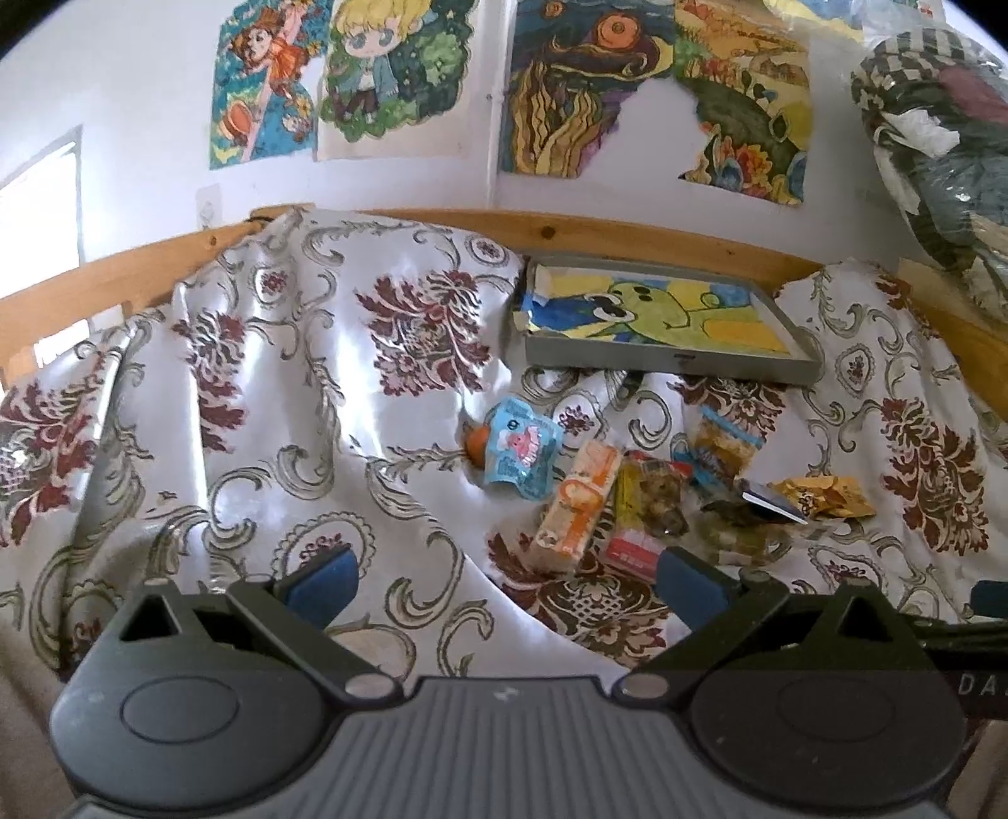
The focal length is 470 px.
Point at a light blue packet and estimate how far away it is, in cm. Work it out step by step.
Pixel: (523, 445)
Edges: (487, 440), (556, 456)
Apparent size = sqrt((556 - 487)**2 + (456 - 440)**2) = 71 px
True size ~ 6.2 cm
Depth = focal length * true size / apparent size = 470 * 6.2 / 71 = 41.0 cm
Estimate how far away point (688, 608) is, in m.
0.110
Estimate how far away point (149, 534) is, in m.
0.186
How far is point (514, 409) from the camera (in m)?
0.402
